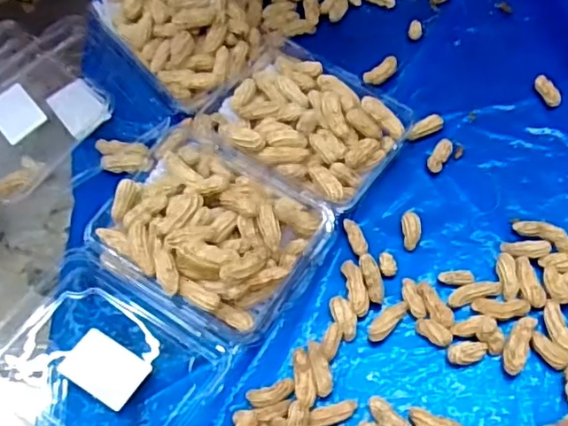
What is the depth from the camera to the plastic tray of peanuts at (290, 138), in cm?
55.5
